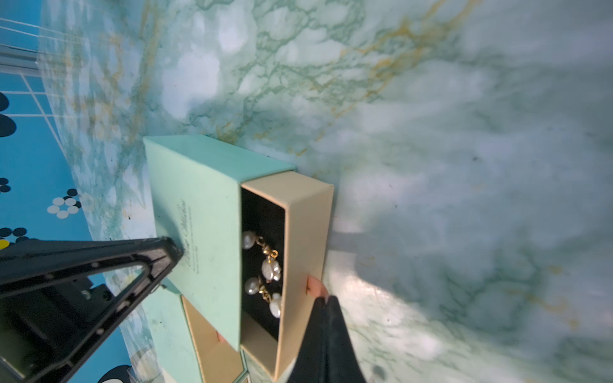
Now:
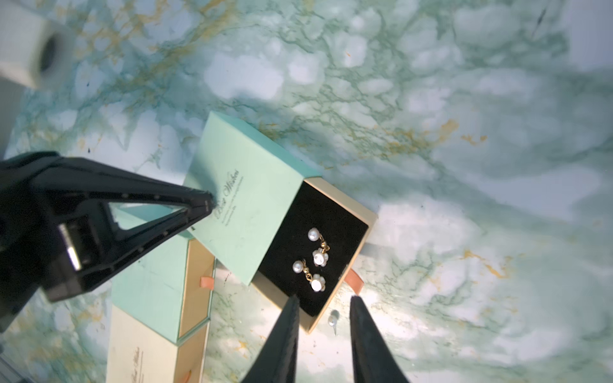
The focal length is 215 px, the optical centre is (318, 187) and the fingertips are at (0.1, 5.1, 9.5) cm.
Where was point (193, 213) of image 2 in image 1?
[154, 268]
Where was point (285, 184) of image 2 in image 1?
[225, 200]
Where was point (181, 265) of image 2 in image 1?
[185, 324]
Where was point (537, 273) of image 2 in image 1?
out of view
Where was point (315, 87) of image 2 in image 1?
[251, 46]
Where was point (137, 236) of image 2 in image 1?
[103, 312]
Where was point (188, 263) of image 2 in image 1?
[189, 321]
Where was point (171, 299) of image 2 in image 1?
[191, 363]
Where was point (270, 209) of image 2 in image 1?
[224, 241]
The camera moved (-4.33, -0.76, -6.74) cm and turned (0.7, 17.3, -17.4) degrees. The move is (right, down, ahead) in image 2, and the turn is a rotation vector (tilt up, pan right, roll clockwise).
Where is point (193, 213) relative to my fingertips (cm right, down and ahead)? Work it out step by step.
In image 1: (154, 268)
Lens distortion: small
With the camera's turn undone = (154, 268) rotated by (-0.7, -17.3, 17.4) degrees = (-14, 217)
Parallax in x = -14 - 193 = -207 px
Pixels from centre = -14 - 318 = -332 px
Depth = (focal length * move right - pixels from centre * move ahead) / parallax = (215 * (-4.33) - (-332) * (-6.74)) / (-207) = (-930.95 - 2237.68) / (-207) = -3168.63 / (-207) = 15.3 cm
Right of the camera ~ -9.0 cm
Down from the camera ~ 1.7 cm
From the fingertips = (right, down, depth) - fingertips = (-9.0, 1.7, 15.3) - (0.1, 5.1, 9.5) = (-9.1, -3.4, 5.8) cm
Between the fingers? no
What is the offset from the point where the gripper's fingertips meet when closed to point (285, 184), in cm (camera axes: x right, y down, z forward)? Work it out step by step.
In image 1: (225, 200)
Lens distortion: small
With the camera's turn undone = (225, 200) rotated by (-0.7, -17.3, 17.4) degrees = (134, 160)
Parallax in x = 134 - 285 = -151 px
Pixels from centre = 134 - 318 = -184 px
Depth = (focal length * move right - pixels from centre * move ahead) / parallax = (215 * (-4.33) - (-184) * (-6.74)) / (-151) = (-930.95 - 1240.16) / (-151) = -2171.11 / (-151) = 14.4 cm
Right of the camera = (x - centre x) * depth / focal length = (285 - 318) * 14.4 / 215 = -2.2 cm
Down from the camera = (y - centre y) * depth / focal length = (184 - 187) * 14.4 / 215 = -0.2 cm
From the fingertips = (right, down, depth) - fingertips = (-2.2, -0.2, 14.4) - (0.1, 5.1, 9.5) = (-2.3, -5.3, 4.9) cm
Between the fingers? no
